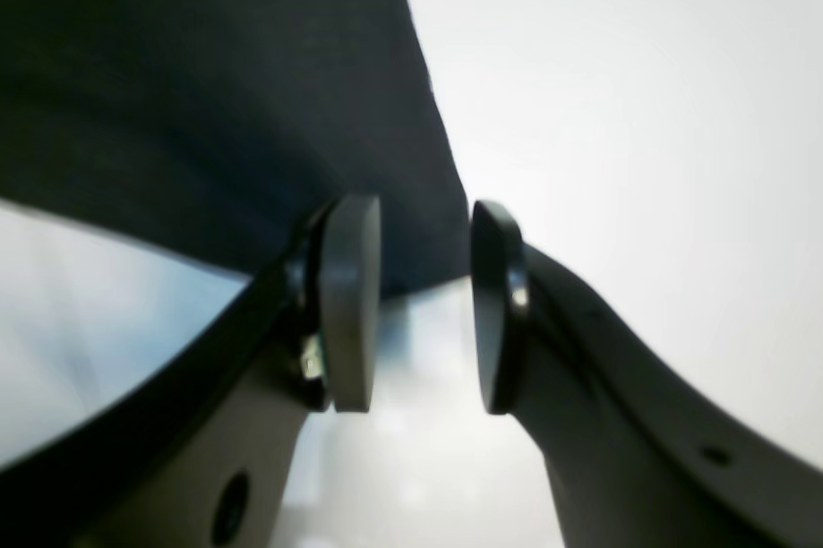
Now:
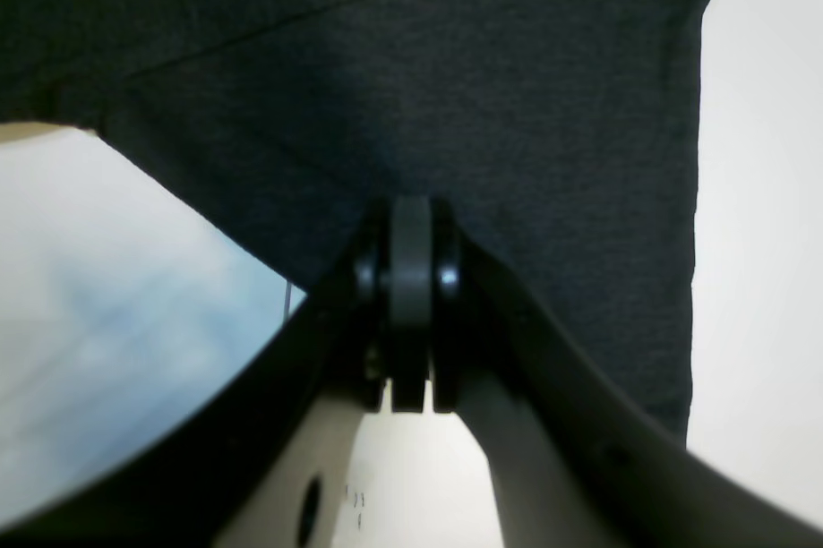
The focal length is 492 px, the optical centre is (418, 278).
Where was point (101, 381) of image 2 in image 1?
out of view
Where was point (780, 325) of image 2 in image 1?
[535, 101]
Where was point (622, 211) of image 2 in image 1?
[348, 38]
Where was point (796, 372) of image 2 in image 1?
[565, 140]
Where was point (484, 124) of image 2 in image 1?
out of view
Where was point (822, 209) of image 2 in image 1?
out of view
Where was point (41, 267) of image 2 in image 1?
out of view
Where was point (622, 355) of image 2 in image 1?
[397, 176]
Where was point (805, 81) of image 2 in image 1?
out of view
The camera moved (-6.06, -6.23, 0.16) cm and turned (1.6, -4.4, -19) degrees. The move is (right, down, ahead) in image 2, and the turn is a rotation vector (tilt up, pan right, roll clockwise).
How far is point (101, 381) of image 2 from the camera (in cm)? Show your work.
Match in image 1: out of view, so can't triangulate
Depth by eye ≈ 19.2 cm
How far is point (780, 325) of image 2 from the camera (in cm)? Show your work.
Match in image 1: (535, 101)
Lens distortion: small
With the camera's turn undone = (535, 101) rotated by (-1.6, 4.4, 19) degrees = (624, 166)
Shift in y = 166 − 325 = -159 px
Pixels from centre = 166 − 278 = -112 px
Depth = (focal length × move down − pixels from centre × move ahead) ÷ shift = (492 × (-6.23) − (-112) × 0.16) ÷ (-159) = (-3065.16 − (-17.92)) ÷ (-159) = -3047.24 ÷ (-159) = 19.2 cm
